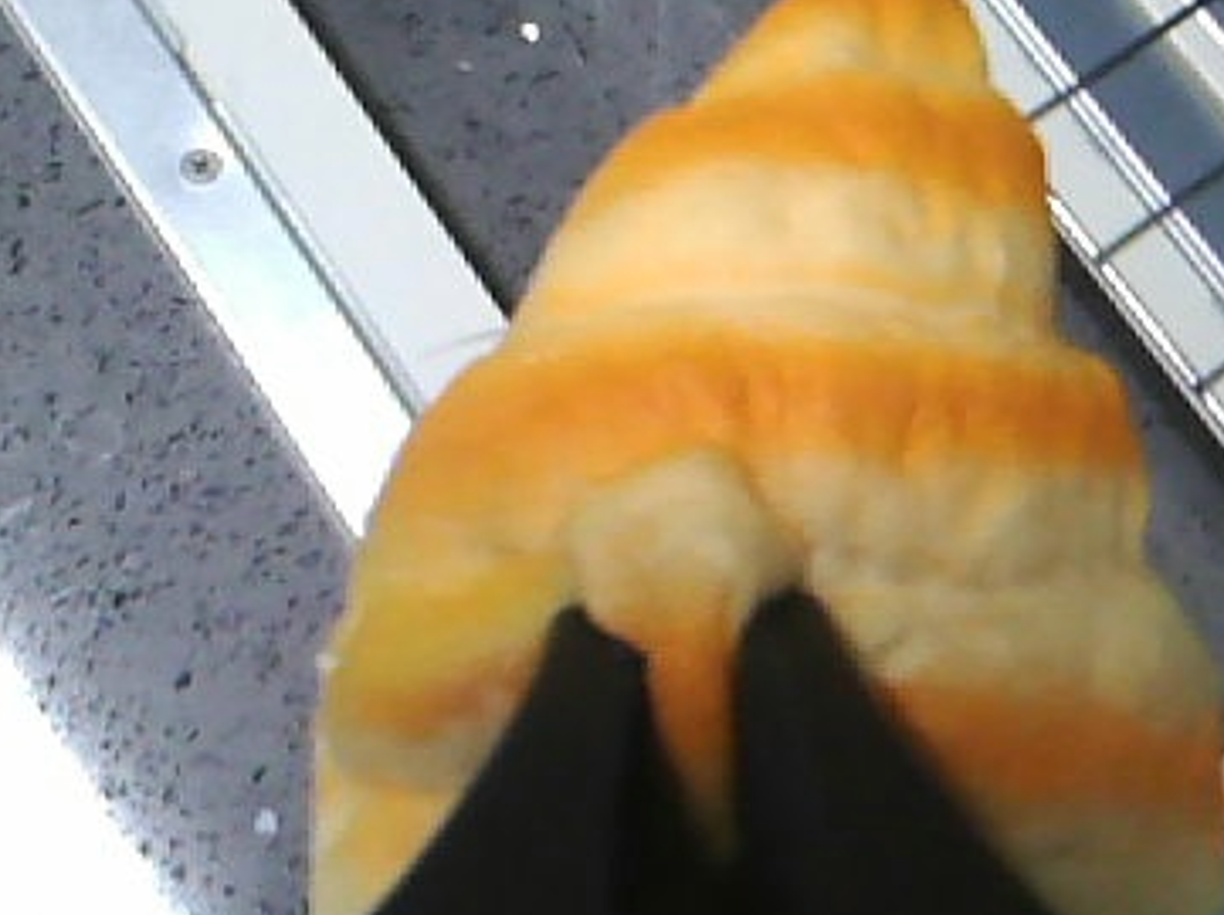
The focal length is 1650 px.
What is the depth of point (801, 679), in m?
0.100
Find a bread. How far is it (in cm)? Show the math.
Location: (781, 367)
Opposite edges: (404, 450), (1145, 483)
Size in pixels = √((1145 − 404)² + (483 − 450)²) = 742 px
Physical size ≈ 5.8 cm
Distance from the camera = focal length × physical size / size in pixels = 1650 × 5.8 / 742 = 12.9 cm
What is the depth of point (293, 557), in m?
0.292
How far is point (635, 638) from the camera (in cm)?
10.7
